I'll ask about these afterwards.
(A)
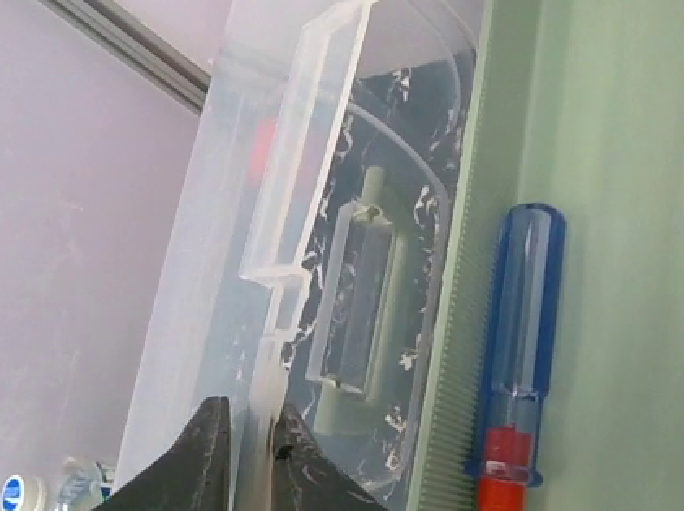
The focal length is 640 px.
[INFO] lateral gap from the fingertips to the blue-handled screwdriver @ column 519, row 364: 4.5 inches to the right
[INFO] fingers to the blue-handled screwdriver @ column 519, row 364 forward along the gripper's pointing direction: 3.4 inches
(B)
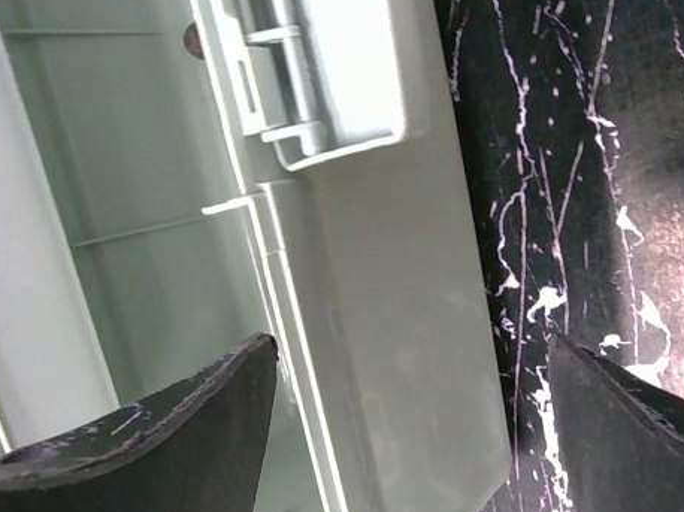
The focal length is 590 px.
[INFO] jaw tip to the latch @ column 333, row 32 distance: 3.3 inches
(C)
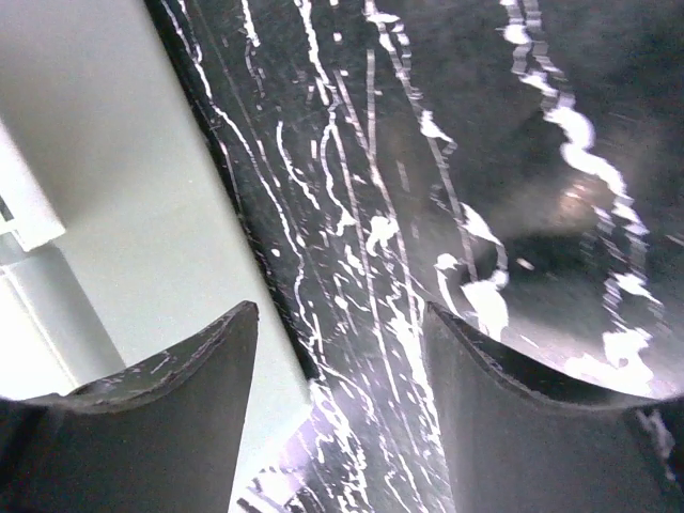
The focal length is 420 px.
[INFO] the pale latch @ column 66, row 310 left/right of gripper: left
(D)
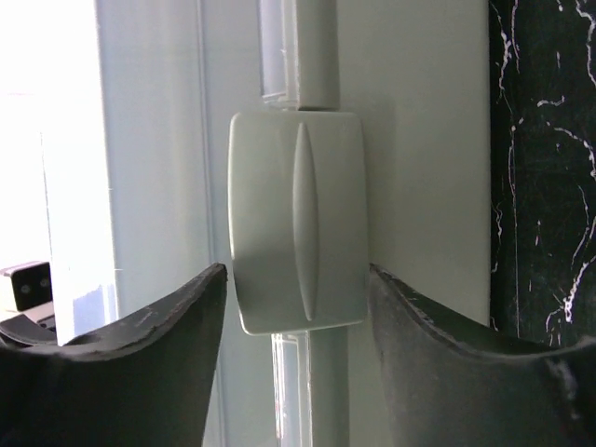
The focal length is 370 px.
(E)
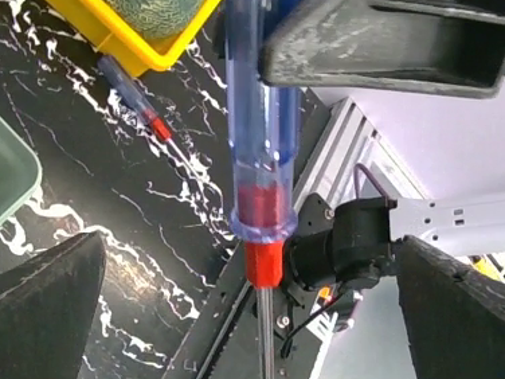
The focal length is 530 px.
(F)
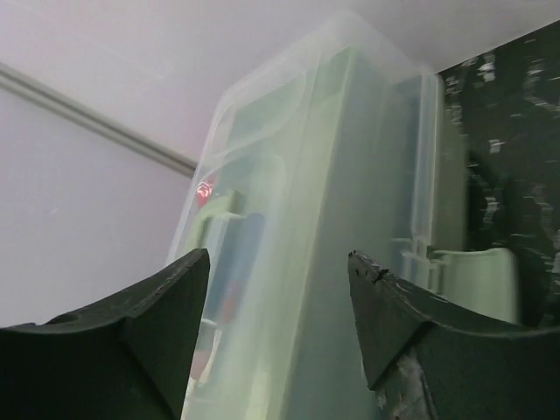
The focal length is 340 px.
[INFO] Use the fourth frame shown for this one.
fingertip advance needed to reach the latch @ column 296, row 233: 0.4 inches
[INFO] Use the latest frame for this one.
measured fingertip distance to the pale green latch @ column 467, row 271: 6.1 inches
